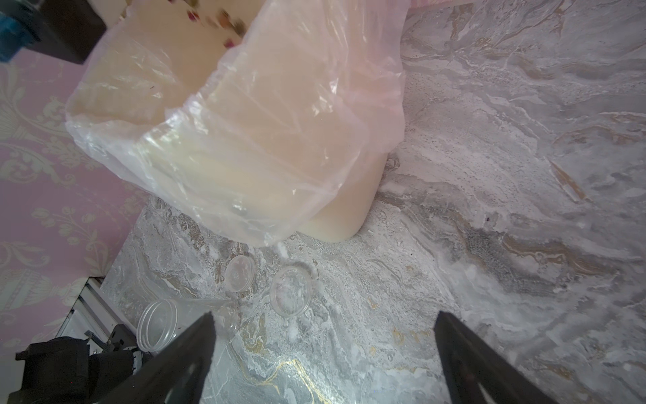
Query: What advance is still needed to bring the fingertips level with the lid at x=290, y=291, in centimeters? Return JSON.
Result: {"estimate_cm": 18.2}
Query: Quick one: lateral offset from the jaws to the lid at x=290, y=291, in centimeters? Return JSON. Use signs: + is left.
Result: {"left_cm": 5.1}
